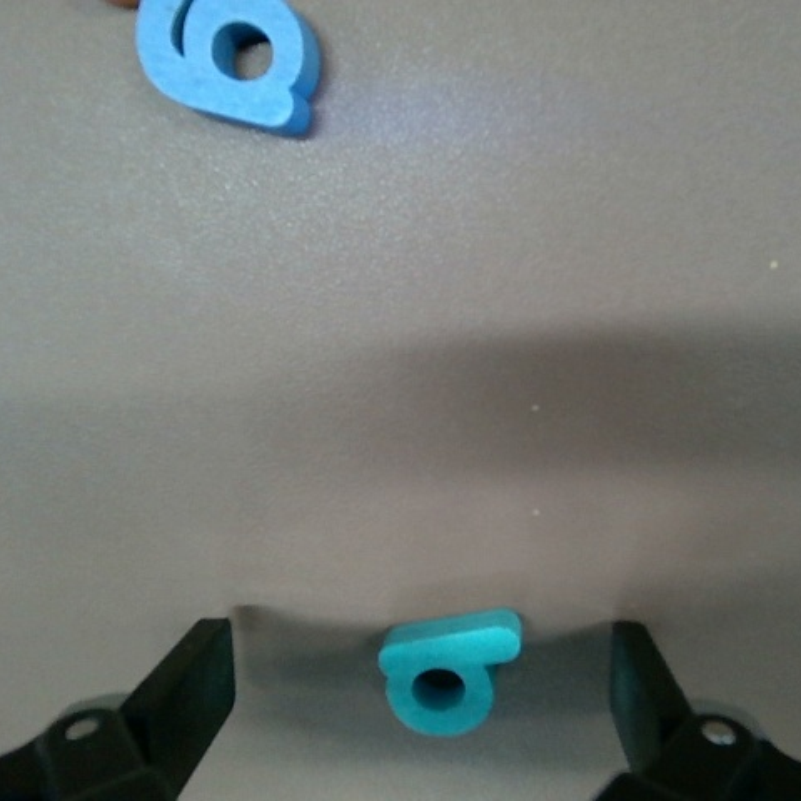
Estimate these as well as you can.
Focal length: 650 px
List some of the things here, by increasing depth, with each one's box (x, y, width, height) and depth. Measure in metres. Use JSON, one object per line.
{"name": "blue foam letter", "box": [137, 0, 183, 135], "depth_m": 0.121}
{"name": "blue foam letter", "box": [379, 609, 143, 127], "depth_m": 0.148}

